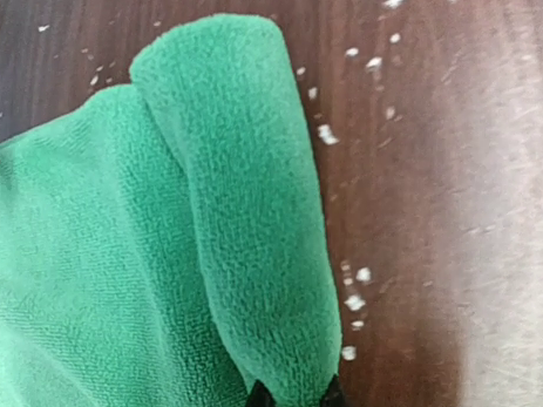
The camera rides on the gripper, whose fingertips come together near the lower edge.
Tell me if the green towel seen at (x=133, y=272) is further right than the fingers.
no

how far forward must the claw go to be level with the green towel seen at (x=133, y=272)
3.4 centimeters

